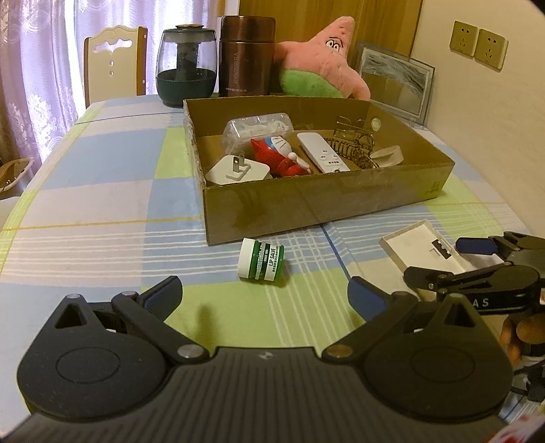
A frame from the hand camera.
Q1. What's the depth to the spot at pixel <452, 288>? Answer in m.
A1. 0.147 m

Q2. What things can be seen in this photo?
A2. There is an open box of small items, a small pale green and white object, a dark jar, a brown canister, a pink and green plush toy, a framed item, a chair, wall sockets or switches, and a black gripper.

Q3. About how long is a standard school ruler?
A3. A standard school ruler is about 30 centimetres long.

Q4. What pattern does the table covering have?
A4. It has broad checks or stripes in soft blue, green and white.

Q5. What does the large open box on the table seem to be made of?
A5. It seems to be made of cardboard.

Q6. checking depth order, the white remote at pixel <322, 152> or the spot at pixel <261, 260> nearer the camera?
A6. The spot at pixel <261, 260>

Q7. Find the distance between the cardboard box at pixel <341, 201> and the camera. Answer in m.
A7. 0.237 m

